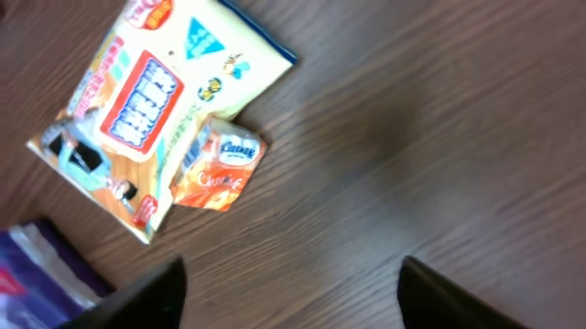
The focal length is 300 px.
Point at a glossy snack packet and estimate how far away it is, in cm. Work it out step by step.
Pixel: (226, 151)
Edge pixels: (187, 153), (245, 184)
Size in pixels = √((245 − 187)² + (184 − 153)²) = 66 px
Physical size ≈ 5.2 cm
Depth = focal length × physical size ÷ size in pixels = 300 × 5.2 ÷ 66 = 23.6 cm
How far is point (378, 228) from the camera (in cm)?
26.2
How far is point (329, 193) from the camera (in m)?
0.261
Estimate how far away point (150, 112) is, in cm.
24.3
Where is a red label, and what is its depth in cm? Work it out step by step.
Pixel: (139, 113)
Edge pixels: (122, 90), (168, 116)
Size in pixels = √((168 − 122)² + (116 − 90)²) = 53 px
Physical size ≈ 4.5 cm
Depth = focal length × physical size ÷ size in pixels = 300 × 4.5 ÷ 53 = 25.5 cm
